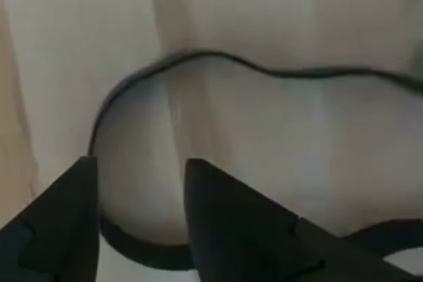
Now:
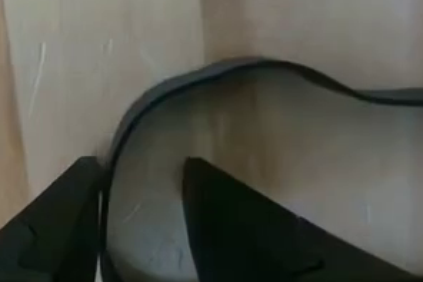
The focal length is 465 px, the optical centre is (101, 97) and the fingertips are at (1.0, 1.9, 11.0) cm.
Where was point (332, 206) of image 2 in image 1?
[266, 163]
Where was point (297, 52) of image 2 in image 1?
[229, 43]
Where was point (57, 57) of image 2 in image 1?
[52, 62]
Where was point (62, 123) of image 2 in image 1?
[57, 109]
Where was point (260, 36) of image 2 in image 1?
[201, 30]
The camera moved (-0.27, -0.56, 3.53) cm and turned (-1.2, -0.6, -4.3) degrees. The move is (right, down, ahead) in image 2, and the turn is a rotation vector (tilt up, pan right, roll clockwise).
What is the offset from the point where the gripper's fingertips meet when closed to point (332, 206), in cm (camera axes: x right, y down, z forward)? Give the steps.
Same point in image 1: (266, 163)
Lens distortion: small
With the camera's turn undone = (266, 163) rotated by (1.2, 0.6, 4.3) degrees = (266, 166)
Shift in x = 266 - 332 = -66 px
Pixels from centre = 266 - 101 = 165 px
Depth = (focal length * move right - pixels from centre * move ahead) / shift = (465 * (-0.27) - 165 * 3.53) / (-66) = (-125.55 - 582.45) / (-66) = -708 / (-66) = 10.7 cm
Right of the camera = (x - centre x) * depth / focal length = (332 - 101) * 10.7 / 465 = 5.3 cm
Down from the camera = (y - centre y) * depth / focal length = (206 - 97) * 10.7 / 465 = 2.5 cm
Offset = (right, down, depth) - fingertips = (5.3, 2.5, 10.7) - (1.0, 1.9, 11.0) = (4.3, 0.6, -0.3) cm
Would the fingertips close on that exact spot? maybe
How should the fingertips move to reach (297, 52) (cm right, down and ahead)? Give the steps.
Same point in image 1: (229, 43)
Lens distortion: small
With the camera's turn undone = (229, 43) rotated by (1.2, 0.6, 4.3) degrees = (239, 43)
Shift in x = 239 - 297 = -58 px
Pixels from centre = 239 - 101 = 138 px
Depth = (focal length * move right - pixels from centre * move ahead) / shift = (465 * (-0.27) - 138 * 3.53) / (-58) = (-125.55 - 487.14) / (-58) = -612.69 / (-58) = 10.6 cm
Right of the camera = (x - centre x) * depth / focal length = (297 - 101) * 10.6 / 465 = 4.5 cm
Down from the camera = (y - centre y) * depth / focal length = (52 - 97) * 10.6 / 465 = -1.0 cm
Offset = (right, down, depth) - fingertips = (4.5, -1.0, 10.6) - (1.0, 1.9, 11.0) = (3.5, -2.9, -0.4) cm
Would the fingertips close on that exact spot? no
